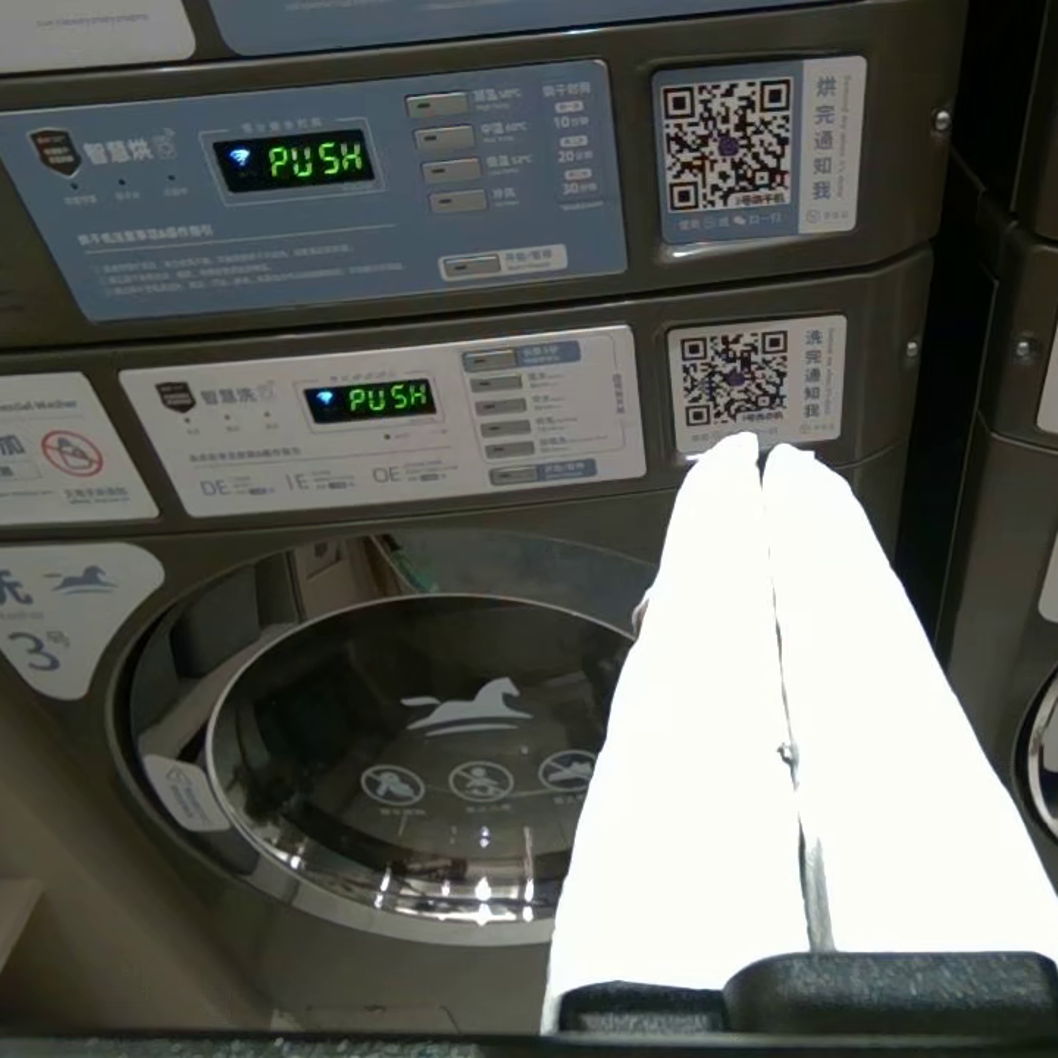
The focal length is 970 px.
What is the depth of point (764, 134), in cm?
46.8
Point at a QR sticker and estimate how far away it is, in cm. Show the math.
Pixel: (726, 130)
Edge pixels: (661, 148), (790, 142)
Span in pixels = √((790 - 661)² + (148 - 142)²) = 129 px
True span ≈ 6.4 cm
Distance from the camera = focal length × true span / span in pixels = 970 × 6.4 / 129 = 48.1 cm
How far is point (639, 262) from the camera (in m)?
0.50
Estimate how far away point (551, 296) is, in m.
0.51
